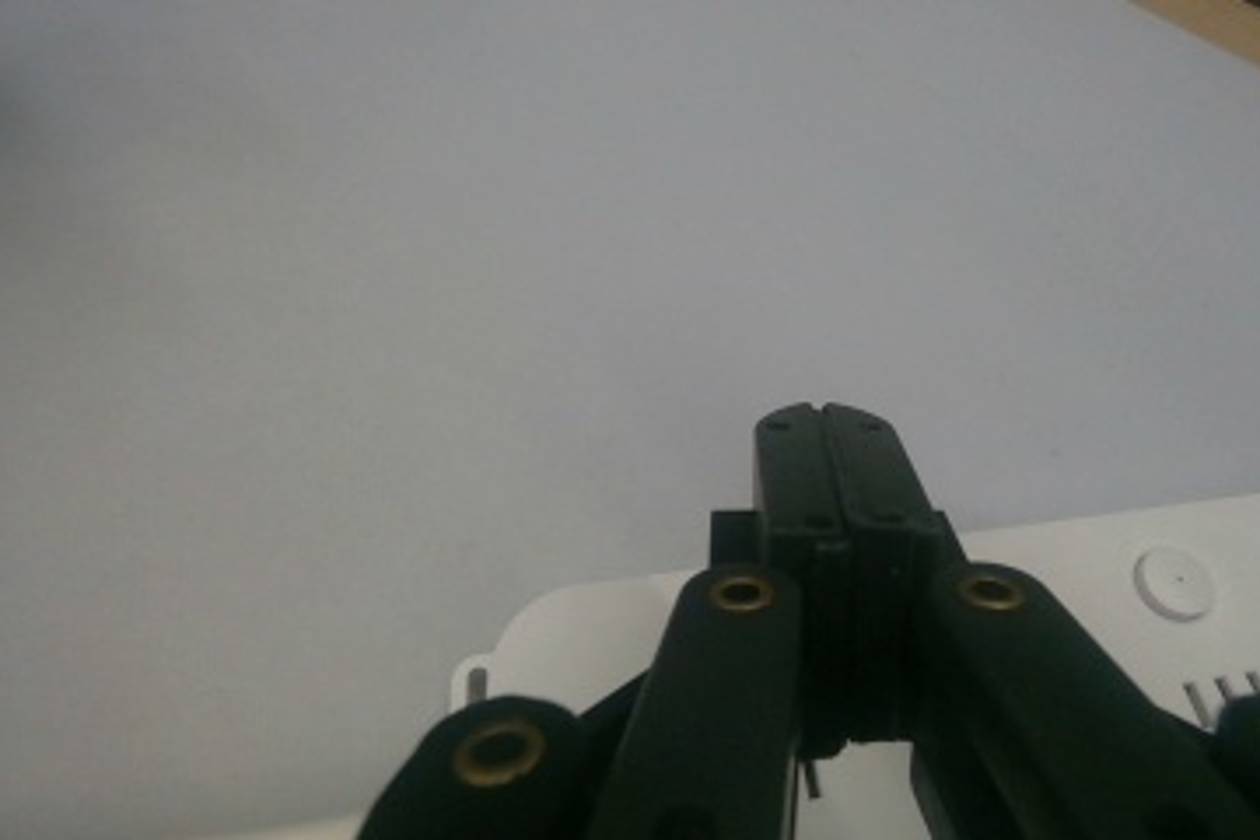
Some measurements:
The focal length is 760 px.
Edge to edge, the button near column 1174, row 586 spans 15 millimeters.
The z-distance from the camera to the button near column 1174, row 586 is 145 millimeters.
